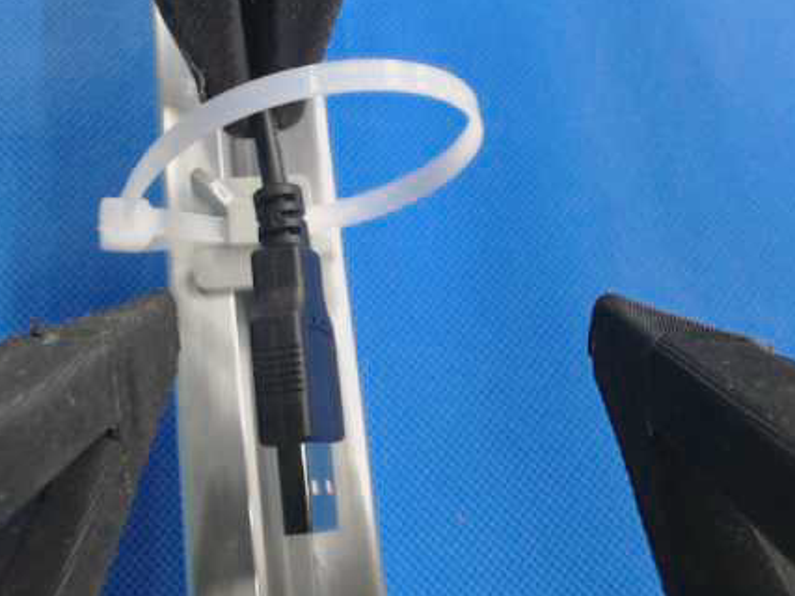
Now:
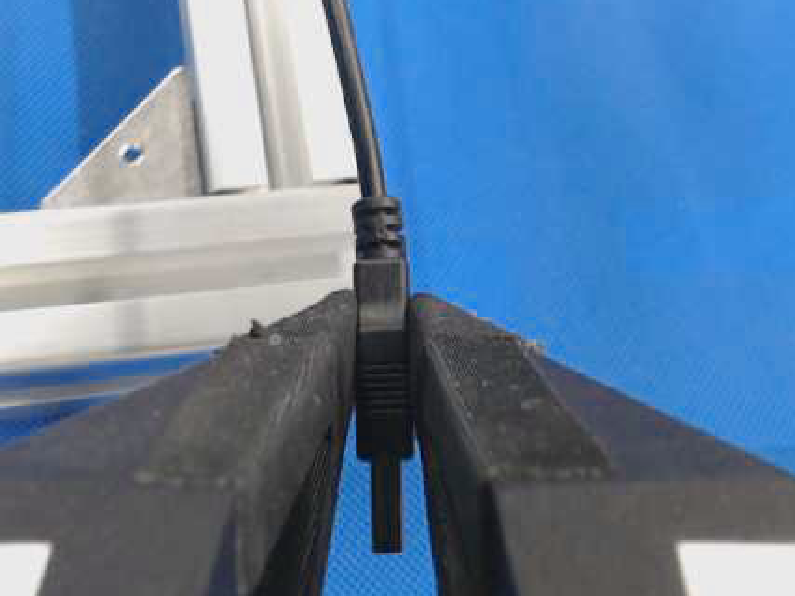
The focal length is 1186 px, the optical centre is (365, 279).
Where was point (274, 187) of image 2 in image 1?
out of view
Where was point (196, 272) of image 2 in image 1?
out of view
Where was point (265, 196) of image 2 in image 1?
out of view
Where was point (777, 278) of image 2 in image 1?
out of view
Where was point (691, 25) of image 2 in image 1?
out of view
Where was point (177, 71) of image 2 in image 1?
out of view
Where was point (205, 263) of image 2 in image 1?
out of view
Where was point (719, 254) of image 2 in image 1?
out of view
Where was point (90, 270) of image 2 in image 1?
out of view
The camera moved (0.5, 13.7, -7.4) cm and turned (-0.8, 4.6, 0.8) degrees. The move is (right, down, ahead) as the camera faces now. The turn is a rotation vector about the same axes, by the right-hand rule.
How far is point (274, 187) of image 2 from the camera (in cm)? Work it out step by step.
Match in image 1: out of view, so can't triangulate
Depth: about 22.3 cm
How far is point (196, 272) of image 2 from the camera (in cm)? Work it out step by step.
Match in image 1: out of view, so can't triangulate
Depth: about 21.3 cm
